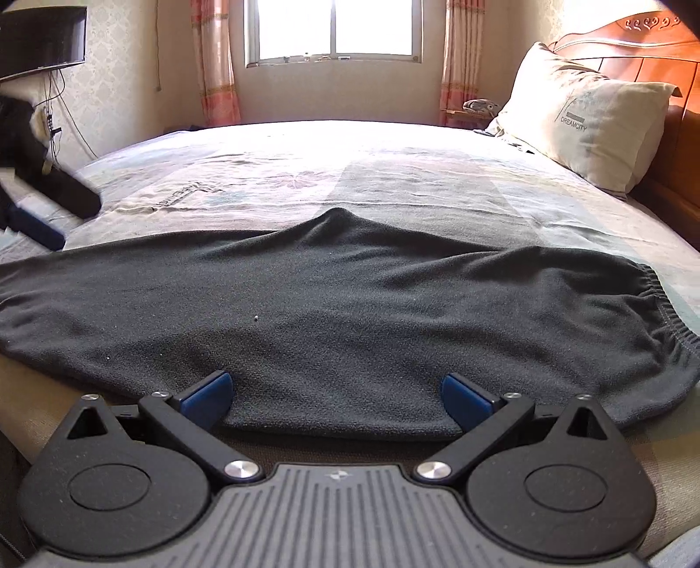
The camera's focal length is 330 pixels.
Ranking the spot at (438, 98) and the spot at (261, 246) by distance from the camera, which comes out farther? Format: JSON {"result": "spot at (438, 98)"}
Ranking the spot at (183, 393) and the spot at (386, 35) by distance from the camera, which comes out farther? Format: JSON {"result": "spot at (386, 35)"}
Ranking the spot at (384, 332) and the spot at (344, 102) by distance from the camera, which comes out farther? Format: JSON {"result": "spot at (344, 102)"}
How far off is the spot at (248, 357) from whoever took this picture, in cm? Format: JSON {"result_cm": 16.2}
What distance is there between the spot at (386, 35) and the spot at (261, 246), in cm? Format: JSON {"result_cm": 263.9}
